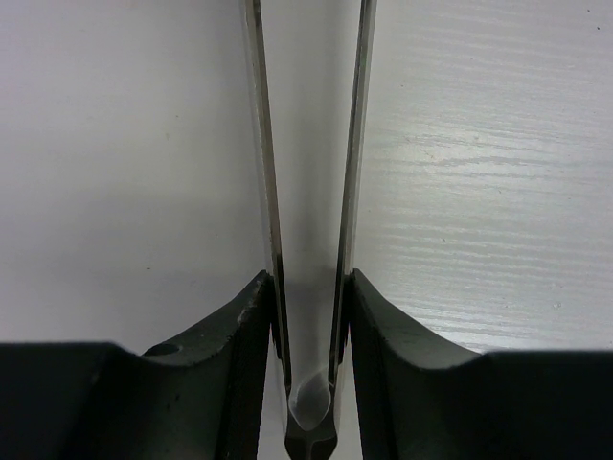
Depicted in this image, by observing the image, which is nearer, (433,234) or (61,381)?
(61,381)

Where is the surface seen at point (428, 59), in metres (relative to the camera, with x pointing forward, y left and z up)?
(0.144, -0.045, 0.066)

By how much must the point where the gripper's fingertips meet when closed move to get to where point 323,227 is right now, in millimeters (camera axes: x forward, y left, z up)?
(1, -6, 20)

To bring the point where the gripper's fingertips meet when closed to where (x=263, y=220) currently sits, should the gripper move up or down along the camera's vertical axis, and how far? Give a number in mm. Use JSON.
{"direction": "up", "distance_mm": 23}

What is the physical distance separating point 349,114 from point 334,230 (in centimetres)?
4.6

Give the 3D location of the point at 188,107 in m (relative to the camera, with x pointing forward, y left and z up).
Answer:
(0.149, 0.049, 0.049)

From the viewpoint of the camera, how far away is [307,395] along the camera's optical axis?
0.500 feet

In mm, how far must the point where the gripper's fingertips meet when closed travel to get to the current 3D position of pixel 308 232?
18

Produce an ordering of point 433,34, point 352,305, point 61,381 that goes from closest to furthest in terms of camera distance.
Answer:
point 61,381 → point 352,305 → point 433,34

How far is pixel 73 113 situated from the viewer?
0.151m

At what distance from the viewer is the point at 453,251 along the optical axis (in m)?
0.150

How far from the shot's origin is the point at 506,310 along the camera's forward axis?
0.494 ft

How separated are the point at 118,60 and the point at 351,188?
10.7 centimetres

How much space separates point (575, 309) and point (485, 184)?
0.063 meters

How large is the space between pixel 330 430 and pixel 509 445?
13.3cm

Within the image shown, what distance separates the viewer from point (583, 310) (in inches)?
5.89

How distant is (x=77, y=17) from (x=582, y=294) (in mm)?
231

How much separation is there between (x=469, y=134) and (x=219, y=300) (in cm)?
12.0

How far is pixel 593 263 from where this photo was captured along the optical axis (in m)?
0.148

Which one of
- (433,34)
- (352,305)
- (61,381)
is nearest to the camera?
(61,381)

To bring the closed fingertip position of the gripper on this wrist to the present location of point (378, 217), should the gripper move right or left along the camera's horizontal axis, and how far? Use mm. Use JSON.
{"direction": "right", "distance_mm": 28}

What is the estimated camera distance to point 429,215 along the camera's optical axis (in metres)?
0.149

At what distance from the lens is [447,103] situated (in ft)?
0.477

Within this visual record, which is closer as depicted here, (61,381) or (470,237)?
(61,381)

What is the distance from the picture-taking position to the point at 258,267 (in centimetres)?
15.3

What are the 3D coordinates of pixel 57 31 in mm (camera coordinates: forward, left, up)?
(149, 102, 80)
